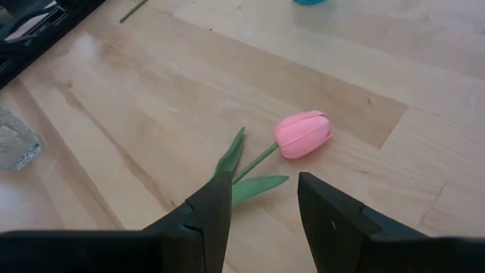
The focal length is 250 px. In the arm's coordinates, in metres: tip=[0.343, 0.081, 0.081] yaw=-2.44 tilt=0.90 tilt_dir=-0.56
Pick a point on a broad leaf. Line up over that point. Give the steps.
Broad leaf: pixel (248, 188)
Going straight down, the gripper lands at: (300, 215)
Offset right in the image ≈ -0.034 m
Offset up in the image ≈ 0.018 m
Image right, in the arm's axes = (cos(yaw), sin(yaw)) = (cos(-2.44), sin(-2.44)) = (-0.764, -0.645)
Image up, in the arm's axes = (-sin(yaw), cos(yaw)) = (0.645, -0.764)
Move = offset right × image right + offset up × image up = -0.034 × (-0.764, -0.645) + 0.018 × (0.645, -0.764) = (0.038, 0.008) m
Target = tip + move = (0.343, 0.081) + (0.038, 0.008) = (0.381, 0.089) m
Distance to move = √(0.038² + 0.008²) = 0.039 m
Already lined up (within 0.02 m)? 0.039 ≥ 0.02, so no
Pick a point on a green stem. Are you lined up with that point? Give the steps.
Green stem: pixel (273, 147)
Going straight down, the gripper lands at: (300, 215)
Offset right in the image ≈ -0.014 m
Offset up in the image ≈ 0.054 m
Image right, in the arm's axes = (cos(yaw), sin(yaw)) = (cos(-2.44), sin(-2.44)) = (-0.764, -0.645)
Image up, in the arm's axes = (-sin(yaw), cos(yaw)) = (0.645, -0.764)
Move = offset right × image right + offset up × image up = -0.014 × (-0.764, -0.645) + 0.054 × (0.645, -0.764) = (0.046, -0.032) m
Target = tip + move = (0.343, 0.081) + (0.046, -0.032) = (0.389, 0.049) m
Distance to move = √(0.046² + (-0.032)²) = 0.056 m
Lined up (within 0.02 m)? 0.056 ≥ 0.02, so no
